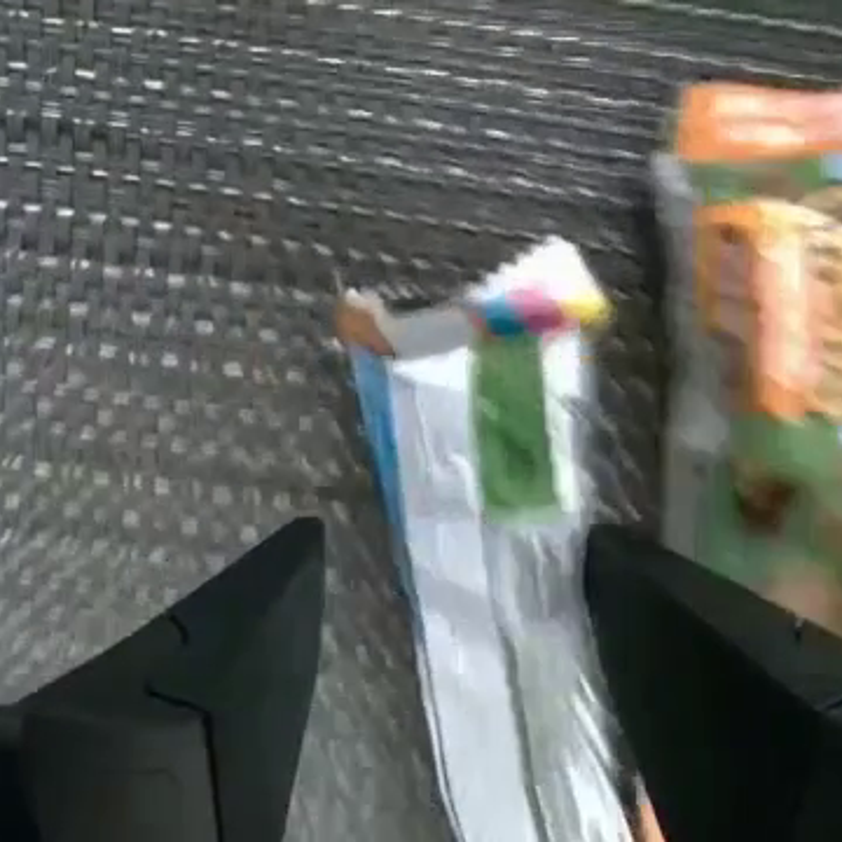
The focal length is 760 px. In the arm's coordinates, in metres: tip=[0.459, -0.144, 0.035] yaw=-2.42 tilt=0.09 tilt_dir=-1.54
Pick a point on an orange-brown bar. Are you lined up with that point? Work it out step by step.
Orange-brown bar: pixel (794, 305)
Where the gripper would land: (453, 509)
Gap right in the picture ≈ 0.050 m
Gap up in the picture ≈ 0.034 m
Picture right, in the arm's axes = (cos(yaw), sin(yaw)) = (cos(-2.42), sin(-2.42)) = (-0.751, -0.661)
Picture up, in the arm's axes = (-sin(yaw), cos(yaw)) = (0.661, -0.751)
Move = gap right × picture right + gap up × picture up = 0.050 × (-0.751, -0.661) + 0.034 × (0.661, -0.751) = (-0.015, -0.059) m
Goal = tip + move = (0.459, -0.144) + (-0.015, -0.059) = (0.444, -0.203) m
Length of the move = √((-0.015)² + (-0.059)²) = 0.061 m
Lined up (within 0.02 m)? 0.061 ≥ 0.02, so no
